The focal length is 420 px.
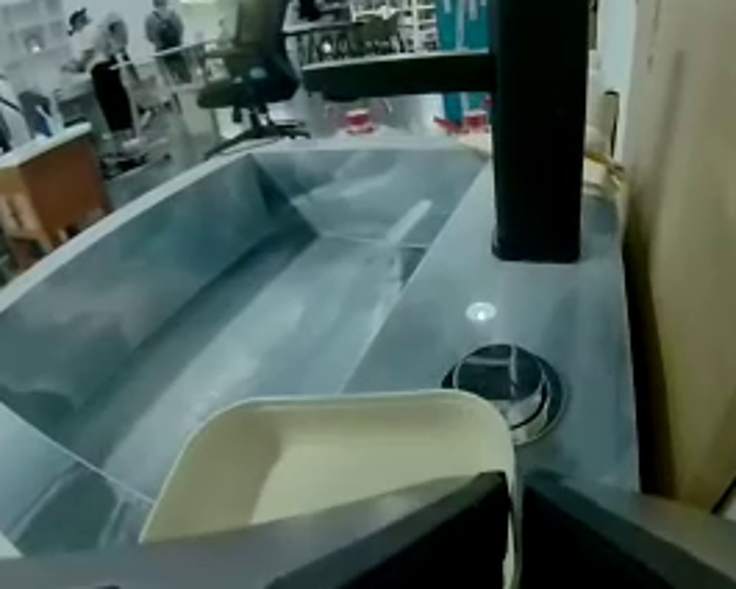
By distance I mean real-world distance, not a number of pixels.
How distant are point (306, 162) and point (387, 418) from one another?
44.4 centimetres

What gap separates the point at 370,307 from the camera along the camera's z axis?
451 millimetres

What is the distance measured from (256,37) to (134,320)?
96.11 inches

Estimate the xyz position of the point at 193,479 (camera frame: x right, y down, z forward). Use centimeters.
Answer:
(-7.4, 7.4, 17.3)

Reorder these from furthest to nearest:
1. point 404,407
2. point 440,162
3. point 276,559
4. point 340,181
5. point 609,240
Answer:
point 340,181 > point 440,162 > point 609,240 > point 404,407 > point 276,559

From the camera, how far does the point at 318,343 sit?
420 mm

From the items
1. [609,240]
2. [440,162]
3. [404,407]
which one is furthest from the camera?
[440,162]

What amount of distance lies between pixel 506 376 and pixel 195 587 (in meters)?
0.137

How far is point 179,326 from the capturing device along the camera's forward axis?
0.478 metres

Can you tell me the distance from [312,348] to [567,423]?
0.298 meters

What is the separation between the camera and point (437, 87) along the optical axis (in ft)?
0.643

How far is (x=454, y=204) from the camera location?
18.03 inches

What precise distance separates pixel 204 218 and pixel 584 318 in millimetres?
467

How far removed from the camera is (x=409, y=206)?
49.3cm

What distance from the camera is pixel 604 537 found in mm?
64

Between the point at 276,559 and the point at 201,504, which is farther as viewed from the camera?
the point at 201,504

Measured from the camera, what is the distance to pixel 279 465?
17.6 cm

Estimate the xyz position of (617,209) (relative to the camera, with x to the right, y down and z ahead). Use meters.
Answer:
(0.177, -0.061, 0.259)

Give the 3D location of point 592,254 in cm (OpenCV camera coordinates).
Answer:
(13.3, -2.3, 22.4)

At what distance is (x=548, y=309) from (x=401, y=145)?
32.3cm

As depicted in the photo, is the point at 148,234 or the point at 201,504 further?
the point at 148,234

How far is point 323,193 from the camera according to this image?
1.804 ft

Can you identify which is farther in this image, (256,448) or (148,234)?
(148,234)
